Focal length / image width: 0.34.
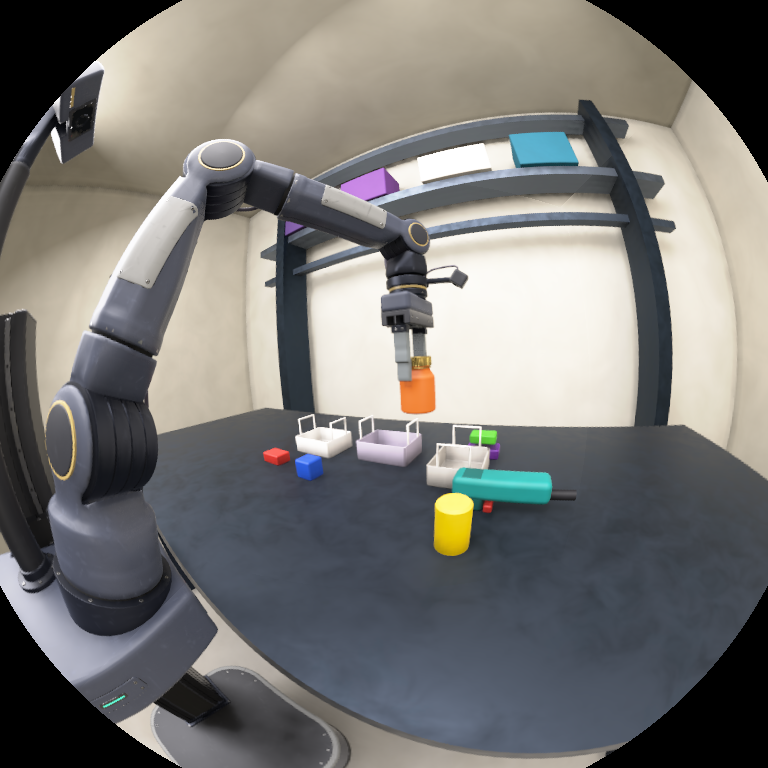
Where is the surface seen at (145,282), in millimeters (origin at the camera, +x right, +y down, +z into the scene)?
(-216, -92, 154)

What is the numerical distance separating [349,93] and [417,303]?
61.77 inches

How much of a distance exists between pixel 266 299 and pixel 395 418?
1.487 meters

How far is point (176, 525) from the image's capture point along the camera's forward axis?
0.341 metres

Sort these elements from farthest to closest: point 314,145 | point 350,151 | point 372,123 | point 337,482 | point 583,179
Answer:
point 350,151 > point 314,145 > point 372,123 > point 583,179 > point 337,482

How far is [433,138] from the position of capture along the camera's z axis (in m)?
1.011

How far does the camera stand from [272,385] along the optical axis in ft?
6.817

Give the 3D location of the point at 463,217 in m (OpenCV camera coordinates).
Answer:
(0.433, -0.907, 1.179)

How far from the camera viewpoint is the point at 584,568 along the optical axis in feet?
0.701

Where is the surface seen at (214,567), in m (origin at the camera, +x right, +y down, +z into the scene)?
(-0.254, 0.275, 0.264)

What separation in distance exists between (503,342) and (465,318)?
0.758ft

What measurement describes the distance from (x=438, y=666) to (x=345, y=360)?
63.56 inches

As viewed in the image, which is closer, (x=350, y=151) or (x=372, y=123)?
(x=372, y=123)

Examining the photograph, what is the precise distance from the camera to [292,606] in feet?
0.730

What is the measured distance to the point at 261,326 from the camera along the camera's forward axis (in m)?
2.067

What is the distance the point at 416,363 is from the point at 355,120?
1750mm

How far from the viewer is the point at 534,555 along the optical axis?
273mm

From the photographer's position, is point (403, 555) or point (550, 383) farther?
point (550, 383)

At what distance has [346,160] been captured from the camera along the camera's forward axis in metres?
1.454

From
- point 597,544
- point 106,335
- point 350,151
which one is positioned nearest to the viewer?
point 106,335

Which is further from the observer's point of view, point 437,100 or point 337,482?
point 437,100

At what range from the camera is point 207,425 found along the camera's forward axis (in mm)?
1128

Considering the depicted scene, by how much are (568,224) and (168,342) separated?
8.676 feet
